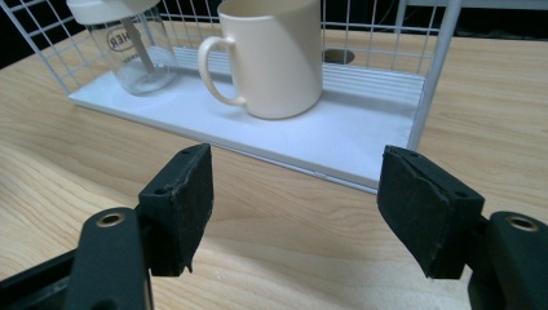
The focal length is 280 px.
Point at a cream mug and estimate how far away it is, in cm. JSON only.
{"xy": [270, 41], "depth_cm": 20.6}
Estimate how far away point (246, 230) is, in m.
0.200
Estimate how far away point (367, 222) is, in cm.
19.2
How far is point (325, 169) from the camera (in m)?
0.214
